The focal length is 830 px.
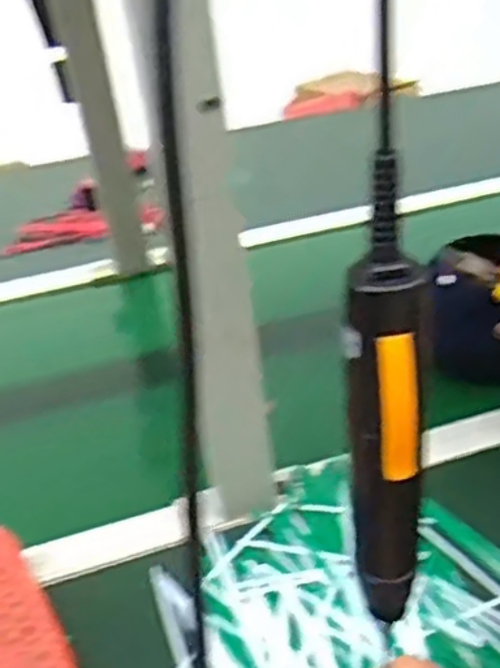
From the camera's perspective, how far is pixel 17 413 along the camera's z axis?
0.73 metres

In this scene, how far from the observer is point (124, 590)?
55.0cm

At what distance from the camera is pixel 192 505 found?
594 millimetres

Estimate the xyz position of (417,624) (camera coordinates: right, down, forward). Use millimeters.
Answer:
(102, 177, 477)

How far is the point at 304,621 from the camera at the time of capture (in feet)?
1.62

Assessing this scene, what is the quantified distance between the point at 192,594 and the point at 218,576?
0.02m

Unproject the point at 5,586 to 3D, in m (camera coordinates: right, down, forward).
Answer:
(-0.149, 0.156, 0.506)

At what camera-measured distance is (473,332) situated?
2.254 ft

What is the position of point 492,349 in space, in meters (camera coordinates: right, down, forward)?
(0.206, 0.014, 0.685)

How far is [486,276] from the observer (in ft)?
2.09

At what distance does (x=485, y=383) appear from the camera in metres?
0.69

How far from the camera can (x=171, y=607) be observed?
1.714 feet

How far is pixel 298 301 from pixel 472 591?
53.2 centimetres

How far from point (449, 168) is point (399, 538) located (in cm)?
156.8

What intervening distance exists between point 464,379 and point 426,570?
224 mm

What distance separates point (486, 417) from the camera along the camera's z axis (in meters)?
0.67
